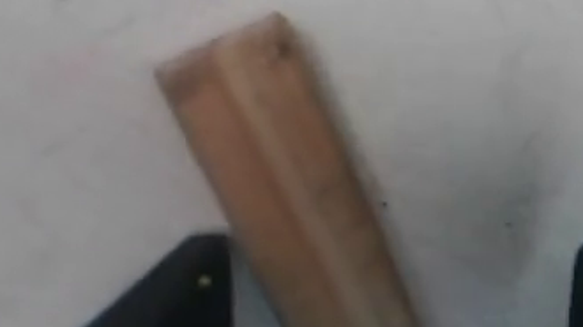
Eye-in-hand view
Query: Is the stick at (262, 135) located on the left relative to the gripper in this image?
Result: yes
